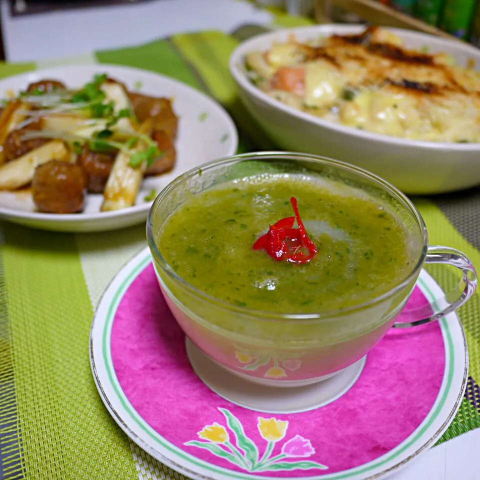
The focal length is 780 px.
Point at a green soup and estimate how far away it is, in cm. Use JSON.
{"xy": [267, 280], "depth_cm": 29.4}
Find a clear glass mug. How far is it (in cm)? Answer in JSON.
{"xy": [289, 332], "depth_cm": 27.1}
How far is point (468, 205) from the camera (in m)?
0.454
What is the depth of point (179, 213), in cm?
32.8
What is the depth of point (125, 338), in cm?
32.6
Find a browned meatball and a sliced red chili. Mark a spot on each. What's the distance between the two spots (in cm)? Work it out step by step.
Browned meatball: at (59, 187), depth ≈ 41.0 cm
Sliced red chili: at (288, 240), depth ≈ 30.5 cm
Difference in the image plane ≈ 11.7 cm
Depth difference = 41.0 − 30.5 = 10.5 cm
Straight-line distance = √(difference in the image plane² + depth difference²) = √(11.7² + 10.5²) = 15.7 cm
